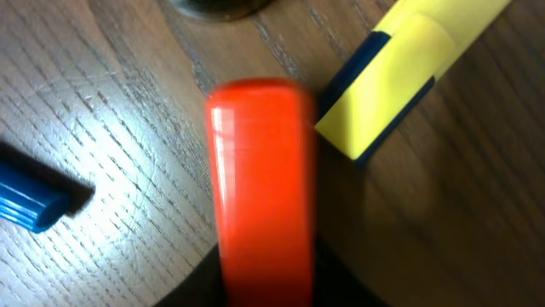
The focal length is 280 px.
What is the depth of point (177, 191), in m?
0.097
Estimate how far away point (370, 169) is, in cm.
9.5
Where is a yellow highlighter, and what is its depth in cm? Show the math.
Pixel: (427, 31)
Edge pixels: (374, 30), (433, 83)
Size in pixels = sqrt((433 - 374)^2 + (83 - 30)^2) = 79 px
Actual size ≈ 2.2 cm
Distance from the camera = focal length * actual size / size in pixels = 280 * 2.2 / 79 = 7.8 cm
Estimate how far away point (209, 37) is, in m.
0.091
